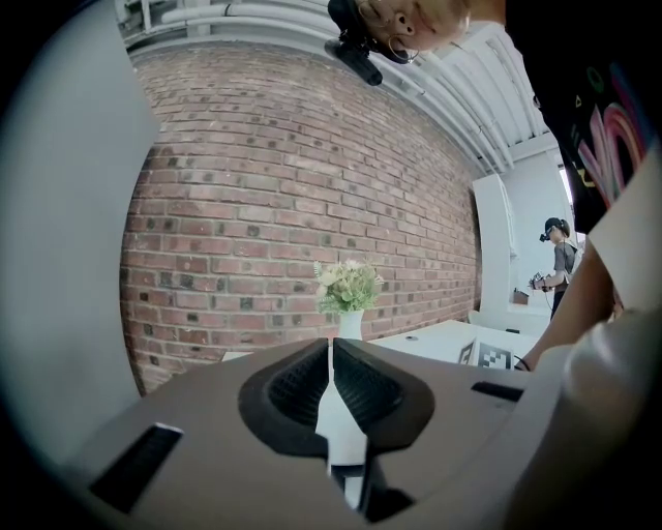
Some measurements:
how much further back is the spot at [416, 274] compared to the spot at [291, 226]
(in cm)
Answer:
25.3
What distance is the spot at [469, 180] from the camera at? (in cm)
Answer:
126.8
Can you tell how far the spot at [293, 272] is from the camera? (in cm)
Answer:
53.6
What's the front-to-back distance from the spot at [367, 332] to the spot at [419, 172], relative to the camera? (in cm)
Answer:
20.8
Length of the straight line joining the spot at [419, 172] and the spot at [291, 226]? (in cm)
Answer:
90.7
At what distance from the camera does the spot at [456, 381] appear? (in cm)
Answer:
4.1
